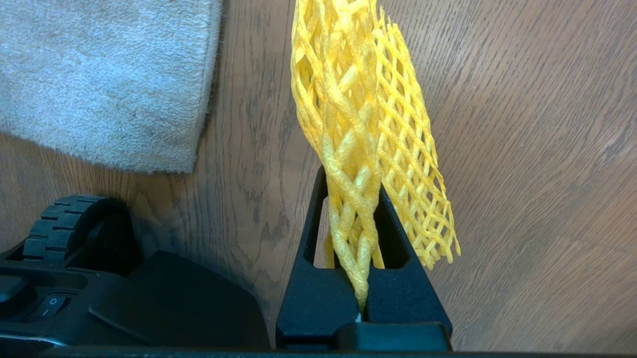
[INFO] straight-line distance point <8, 206> to point <220, 91> (mm): 414
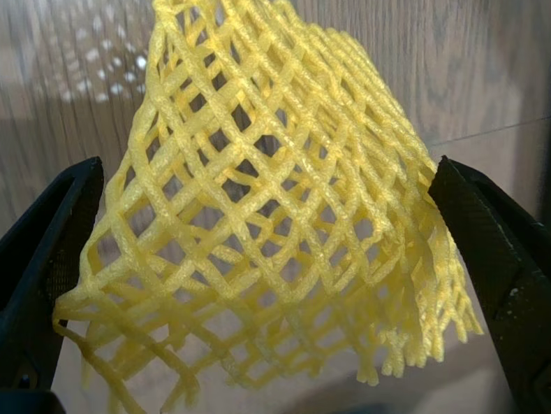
[INFO] straight-line distance point <542, 5> to point <470, 155> (mm): 114
